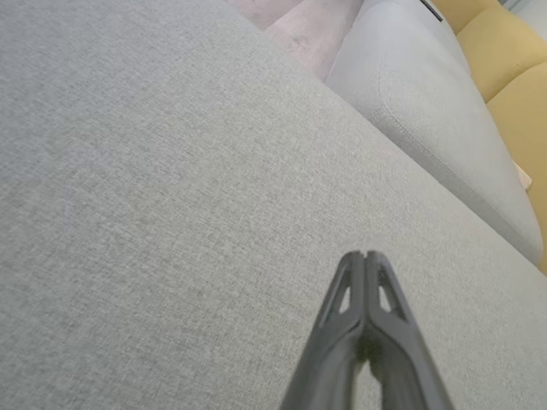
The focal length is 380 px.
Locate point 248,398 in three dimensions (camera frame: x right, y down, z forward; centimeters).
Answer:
(-1.2, 8.7, 17.1)

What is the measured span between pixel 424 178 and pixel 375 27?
0.834 m

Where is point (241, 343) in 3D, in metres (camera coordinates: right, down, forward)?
(-0.015, 0.065, 0.184)

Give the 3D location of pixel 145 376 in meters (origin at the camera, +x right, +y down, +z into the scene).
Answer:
(-0.049, 0.068, 0.159)

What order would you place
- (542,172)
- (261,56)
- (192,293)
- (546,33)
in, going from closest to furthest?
(192,293) → (261,56) → (542,172) → (546,33)

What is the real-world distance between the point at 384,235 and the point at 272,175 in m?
0.100

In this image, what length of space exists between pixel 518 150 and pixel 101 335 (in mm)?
1334

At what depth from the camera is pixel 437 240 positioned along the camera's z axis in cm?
33.7

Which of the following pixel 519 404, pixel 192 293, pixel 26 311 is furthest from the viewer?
pixel 519 404

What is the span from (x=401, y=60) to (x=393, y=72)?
0.103m

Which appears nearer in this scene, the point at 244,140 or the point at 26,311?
the point at 26,311

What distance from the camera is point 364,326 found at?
74 mm

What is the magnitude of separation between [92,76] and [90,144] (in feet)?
0.172

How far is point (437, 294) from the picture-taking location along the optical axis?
28.1cm

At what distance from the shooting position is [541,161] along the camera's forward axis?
3.315ft

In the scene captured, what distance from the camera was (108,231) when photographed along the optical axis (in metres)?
0.186

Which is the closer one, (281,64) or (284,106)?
(284,106)

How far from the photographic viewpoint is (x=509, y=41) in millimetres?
1714

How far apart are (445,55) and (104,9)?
1.211 meters

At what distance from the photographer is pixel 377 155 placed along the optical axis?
0.385m

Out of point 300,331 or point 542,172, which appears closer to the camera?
point 300,331

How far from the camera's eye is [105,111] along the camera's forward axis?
0.227 meters

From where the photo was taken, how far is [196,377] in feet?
0.547
